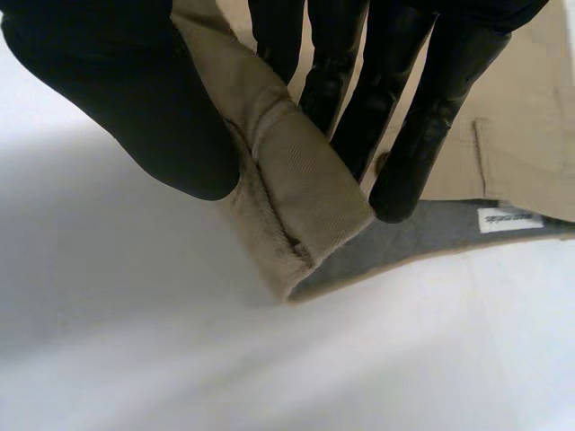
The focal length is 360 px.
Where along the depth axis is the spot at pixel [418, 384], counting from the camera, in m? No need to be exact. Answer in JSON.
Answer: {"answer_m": 0.24}
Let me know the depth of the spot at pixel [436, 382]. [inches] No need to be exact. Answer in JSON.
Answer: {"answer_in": 9}
